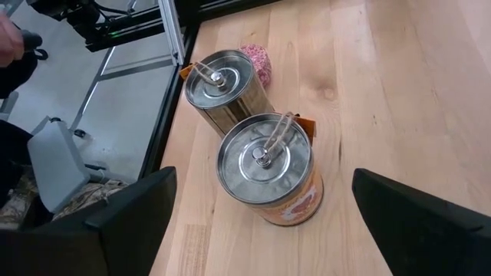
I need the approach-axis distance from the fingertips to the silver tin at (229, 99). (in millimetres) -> 137 mm
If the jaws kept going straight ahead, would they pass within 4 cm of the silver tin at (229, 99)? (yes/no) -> yes
